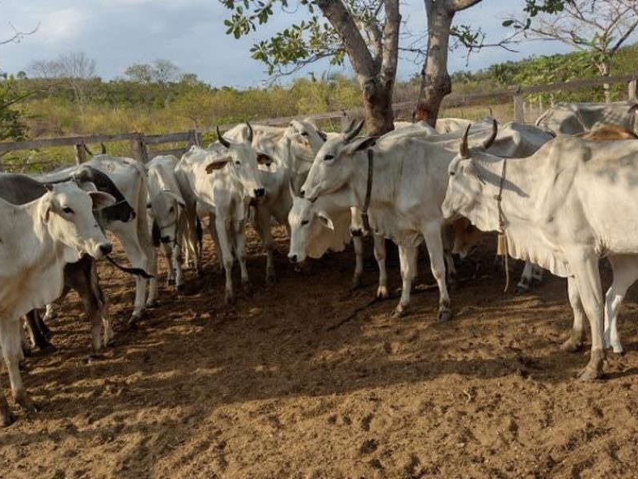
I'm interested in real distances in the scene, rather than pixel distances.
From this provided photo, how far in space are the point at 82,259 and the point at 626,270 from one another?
4099mm

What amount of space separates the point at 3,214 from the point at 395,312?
3324 millimetres

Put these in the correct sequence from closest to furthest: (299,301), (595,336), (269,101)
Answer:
(595,336) < (299,301) < (269,101)

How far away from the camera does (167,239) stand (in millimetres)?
7177

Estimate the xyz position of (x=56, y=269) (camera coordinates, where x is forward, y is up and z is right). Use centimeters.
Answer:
(450, -21, -188)

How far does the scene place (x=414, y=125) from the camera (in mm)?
6802

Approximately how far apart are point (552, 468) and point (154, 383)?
9.50 feet

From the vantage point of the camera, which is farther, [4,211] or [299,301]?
[299,301]

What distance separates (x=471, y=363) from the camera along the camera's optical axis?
4.48 meters

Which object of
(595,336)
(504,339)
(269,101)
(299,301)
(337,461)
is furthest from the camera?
(269,101)

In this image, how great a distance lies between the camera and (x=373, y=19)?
797 centimetres

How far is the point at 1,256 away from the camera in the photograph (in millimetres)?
4302

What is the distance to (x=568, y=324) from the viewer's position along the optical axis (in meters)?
5.02

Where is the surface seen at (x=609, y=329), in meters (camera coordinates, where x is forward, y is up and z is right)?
(4.39, -0.63, 2.01)

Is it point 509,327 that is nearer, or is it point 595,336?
point 595,336

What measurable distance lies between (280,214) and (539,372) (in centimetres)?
403

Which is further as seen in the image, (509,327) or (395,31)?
(395,31)

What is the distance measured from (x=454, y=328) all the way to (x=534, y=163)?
63.1 inches

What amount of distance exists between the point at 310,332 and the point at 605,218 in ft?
8.75

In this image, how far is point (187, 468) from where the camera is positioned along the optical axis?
349 centimetres

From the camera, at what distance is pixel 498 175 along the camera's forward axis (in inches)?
175

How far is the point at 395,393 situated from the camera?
13.6 ft

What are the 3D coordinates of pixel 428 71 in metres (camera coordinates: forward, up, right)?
(7.11, 1.89, 1.24)
